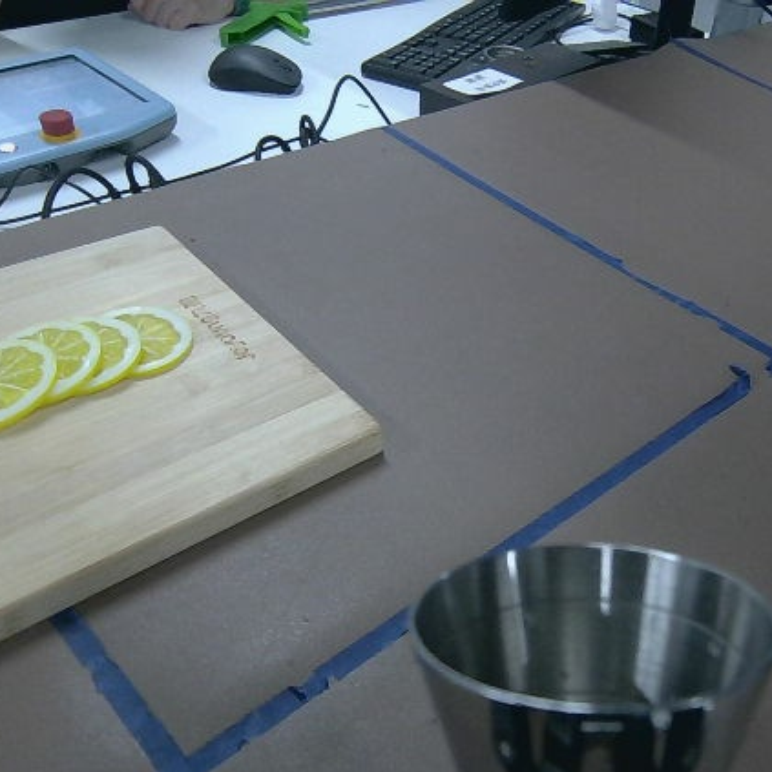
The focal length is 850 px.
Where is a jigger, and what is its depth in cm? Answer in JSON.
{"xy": [595, 674], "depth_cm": 14.2}
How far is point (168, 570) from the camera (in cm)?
36.1
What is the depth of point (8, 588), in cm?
32.8
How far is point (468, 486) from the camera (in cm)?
41.5
